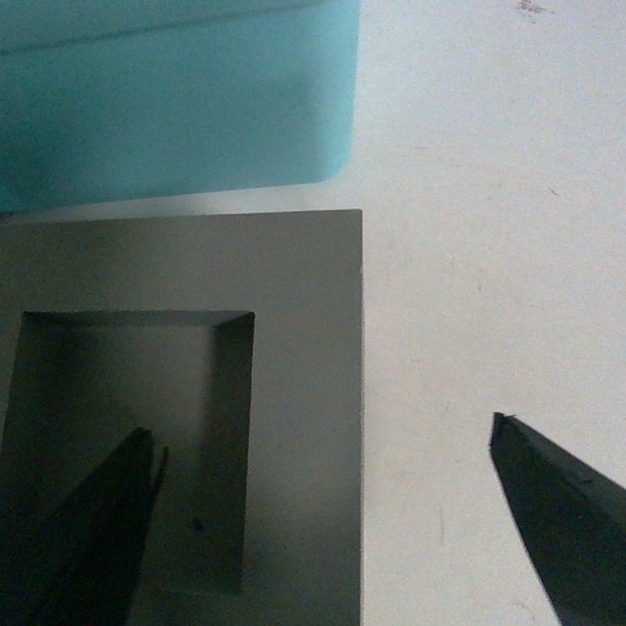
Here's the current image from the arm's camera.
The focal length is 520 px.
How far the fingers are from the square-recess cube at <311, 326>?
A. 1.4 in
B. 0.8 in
B
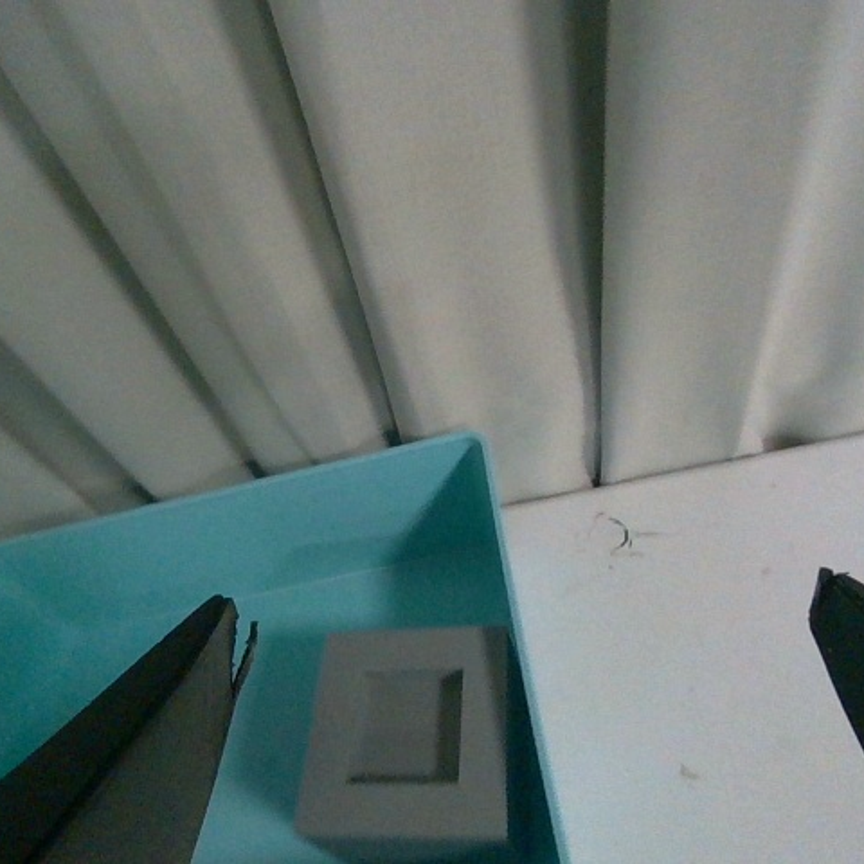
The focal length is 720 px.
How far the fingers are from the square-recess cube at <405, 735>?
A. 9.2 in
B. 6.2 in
A
